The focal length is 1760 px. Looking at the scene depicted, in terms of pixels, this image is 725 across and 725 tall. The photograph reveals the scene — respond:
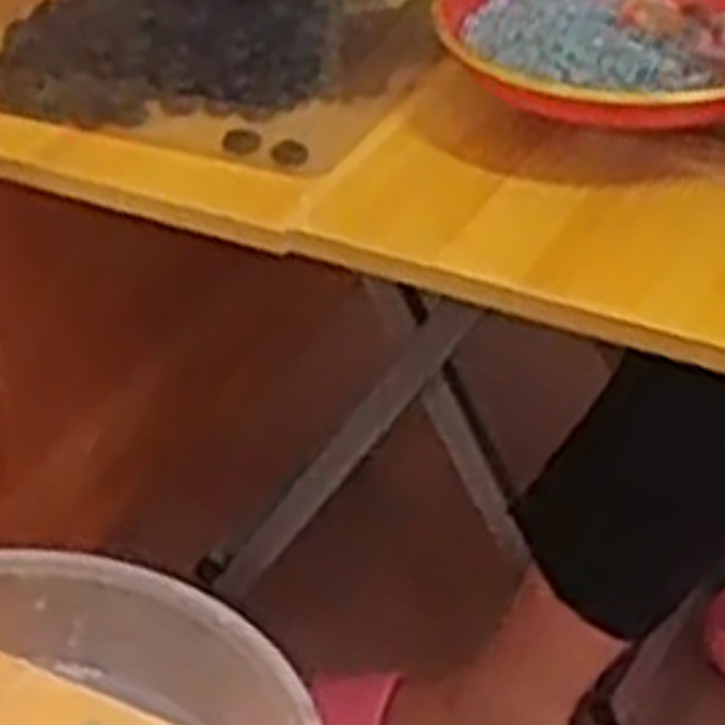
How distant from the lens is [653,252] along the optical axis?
0.924m

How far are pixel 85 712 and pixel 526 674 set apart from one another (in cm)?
58.2

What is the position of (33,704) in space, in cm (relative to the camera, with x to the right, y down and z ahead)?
(-12.1, 12.6, 64.0)

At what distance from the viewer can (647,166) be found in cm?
101.0

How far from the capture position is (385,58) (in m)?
1.076

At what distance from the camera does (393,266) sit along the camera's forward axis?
92.3 centimetres

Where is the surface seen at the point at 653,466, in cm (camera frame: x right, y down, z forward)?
(18.8, 6.8, 116.3)

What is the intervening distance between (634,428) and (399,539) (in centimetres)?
21.6

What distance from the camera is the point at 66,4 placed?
1134mm

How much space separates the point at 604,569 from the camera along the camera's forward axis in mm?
1246

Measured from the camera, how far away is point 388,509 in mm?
1291

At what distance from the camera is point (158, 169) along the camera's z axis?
98.9cm

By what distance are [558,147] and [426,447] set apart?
1.018 feet

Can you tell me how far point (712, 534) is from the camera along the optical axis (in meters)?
1.188

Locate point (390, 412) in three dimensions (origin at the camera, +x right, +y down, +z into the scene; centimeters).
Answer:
(2.0, 3.6, 127.5)
